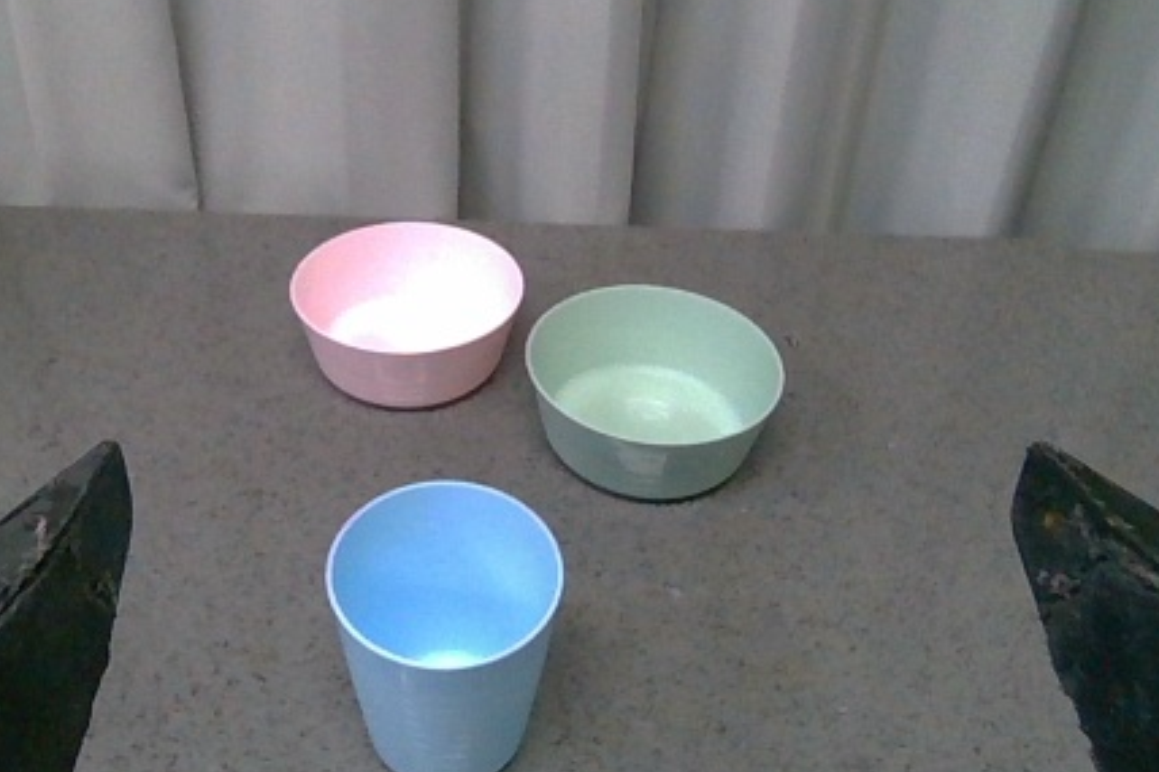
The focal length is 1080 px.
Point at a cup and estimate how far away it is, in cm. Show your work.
Pixel: (445, 570)
Opposite edges: (395, 771), (468, 482)
Size in the image = √((468 − 395)² + (771 − 482)²) = 298 px
True size ≈ 9.9 cm
Distance = focal length × true size ÷ size in the image = 1080 × 9.9 ÷ 298 = 35.9 cm
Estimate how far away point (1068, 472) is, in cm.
9.3
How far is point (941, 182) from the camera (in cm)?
70.2
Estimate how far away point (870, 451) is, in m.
0.514
